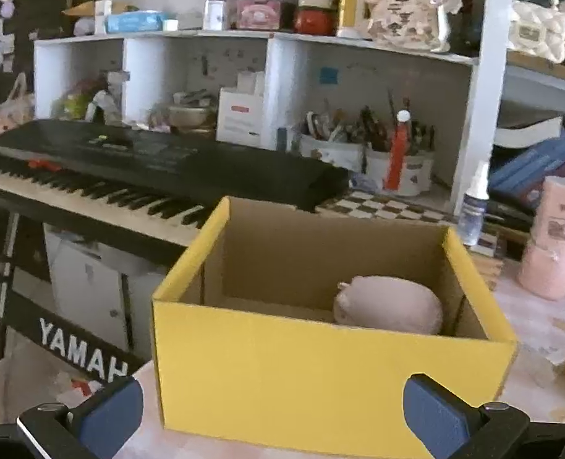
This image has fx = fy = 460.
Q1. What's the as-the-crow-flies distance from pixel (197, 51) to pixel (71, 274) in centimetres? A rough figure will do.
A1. My estimate is 76 cm.

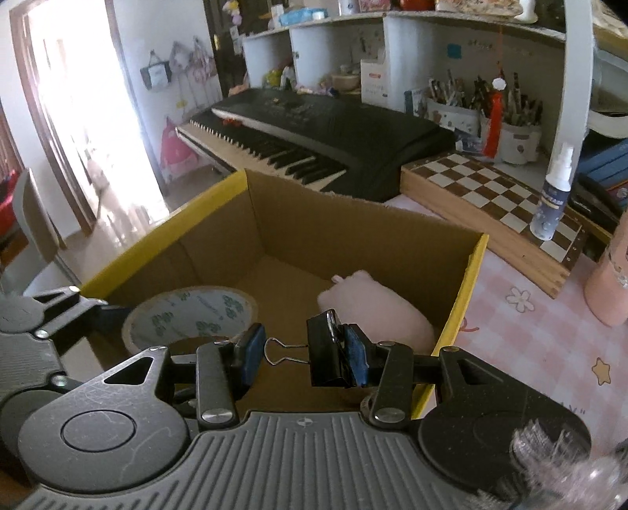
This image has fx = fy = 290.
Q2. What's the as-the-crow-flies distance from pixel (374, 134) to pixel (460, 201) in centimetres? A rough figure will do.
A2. My estimate is 23 cm.

